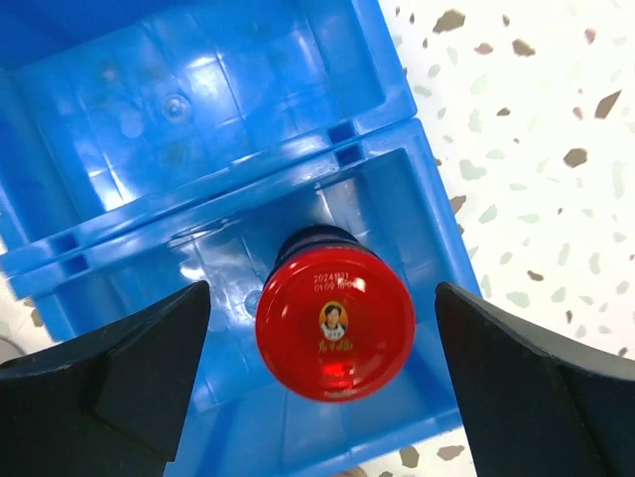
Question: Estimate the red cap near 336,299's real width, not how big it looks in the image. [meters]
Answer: approximately 0.066 m

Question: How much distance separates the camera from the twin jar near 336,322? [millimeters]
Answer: approximately 157 mm

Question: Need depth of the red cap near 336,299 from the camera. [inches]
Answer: approximately 6.1 in

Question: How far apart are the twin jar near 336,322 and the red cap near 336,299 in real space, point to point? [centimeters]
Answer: approximately 0.9 cm

